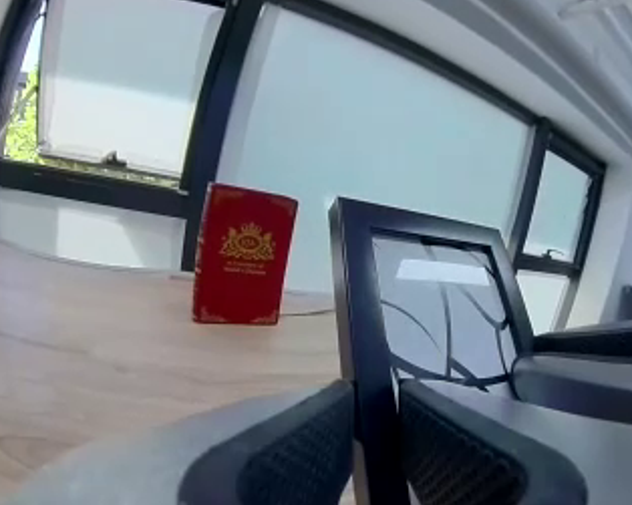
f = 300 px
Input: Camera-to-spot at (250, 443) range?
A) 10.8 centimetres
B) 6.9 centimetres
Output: B
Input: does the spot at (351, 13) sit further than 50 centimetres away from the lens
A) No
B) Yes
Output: B
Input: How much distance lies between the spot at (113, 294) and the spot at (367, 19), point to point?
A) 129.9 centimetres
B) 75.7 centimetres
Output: A
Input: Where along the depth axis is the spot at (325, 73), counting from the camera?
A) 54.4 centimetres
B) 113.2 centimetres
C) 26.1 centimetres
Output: B
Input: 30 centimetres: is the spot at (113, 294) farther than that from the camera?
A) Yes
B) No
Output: A
